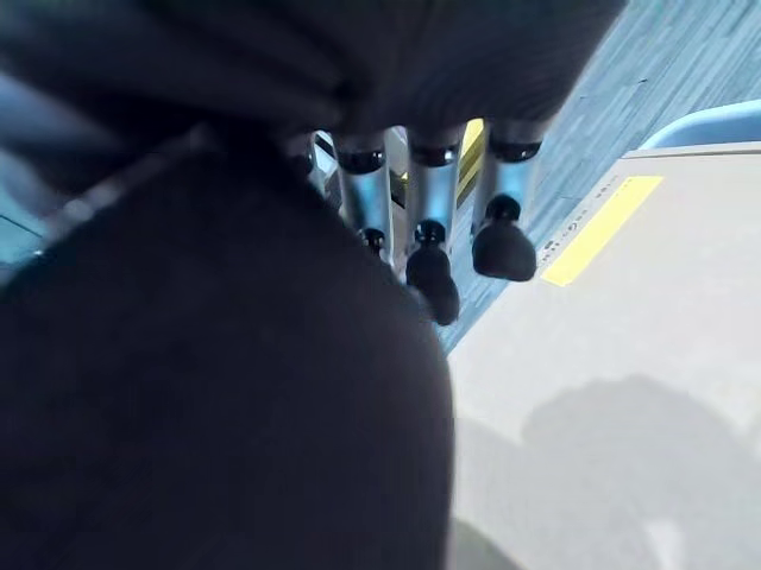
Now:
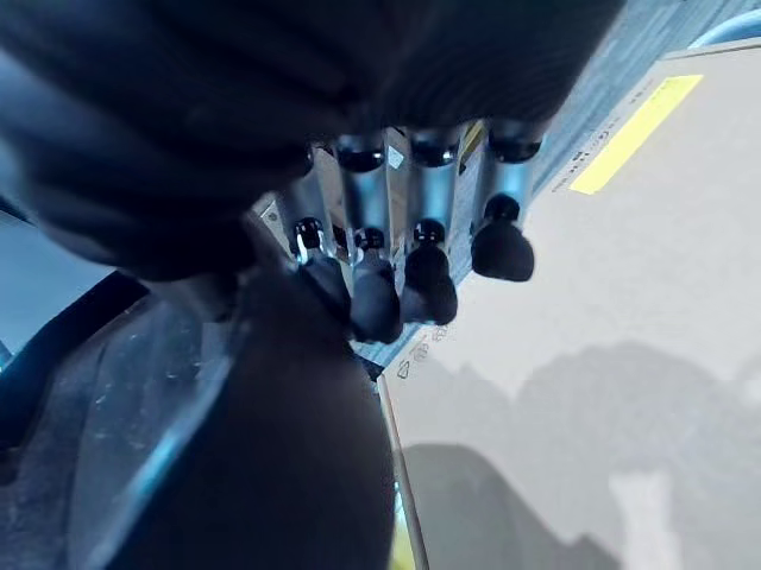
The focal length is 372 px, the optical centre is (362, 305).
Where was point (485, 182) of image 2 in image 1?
on the gripper
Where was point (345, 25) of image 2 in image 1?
on the gripper
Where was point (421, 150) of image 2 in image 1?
on the gripper
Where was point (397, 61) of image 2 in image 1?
on the gripper
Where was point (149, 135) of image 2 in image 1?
on the gripper
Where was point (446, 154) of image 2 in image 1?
on the gripper
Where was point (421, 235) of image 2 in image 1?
on the gripper
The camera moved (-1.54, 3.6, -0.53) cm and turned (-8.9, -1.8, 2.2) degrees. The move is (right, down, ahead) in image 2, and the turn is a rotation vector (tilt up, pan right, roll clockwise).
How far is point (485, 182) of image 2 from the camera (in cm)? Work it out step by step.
In image 1: it moves with the camera, so can't triangulate
Depth by eye ≈ 11.6 cm
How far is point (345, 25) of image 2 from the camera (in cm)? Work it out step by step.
In image 1: it moves with the camera, so can't triangulate
Depth by eye ≈ 5.6 cm
